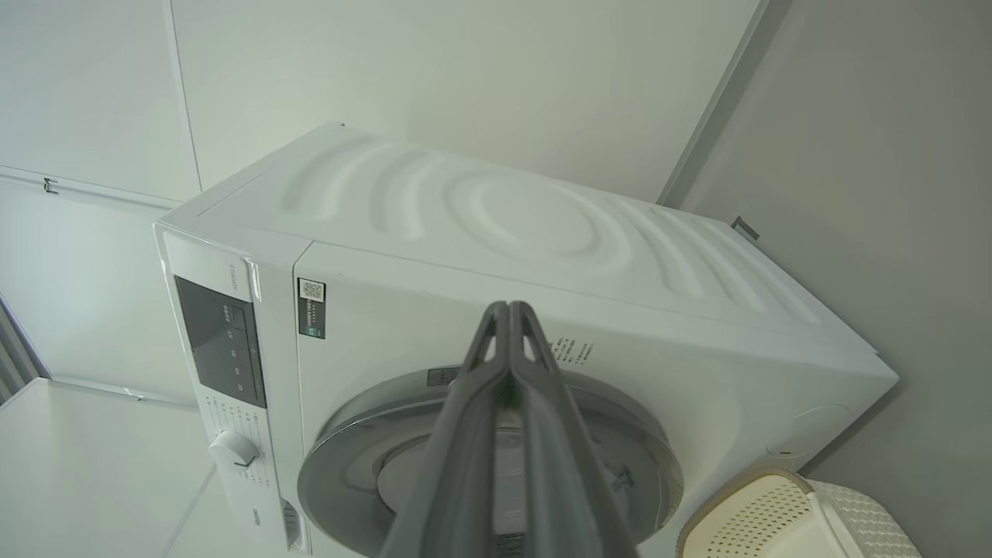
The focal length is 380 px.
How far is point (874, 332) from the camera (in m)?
0.510
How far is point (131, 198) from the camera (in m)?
0.998
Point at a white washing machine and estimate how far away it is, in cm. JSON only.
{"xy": [342, 256], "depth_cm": 35.9}
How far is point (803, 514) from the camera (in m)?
0.521
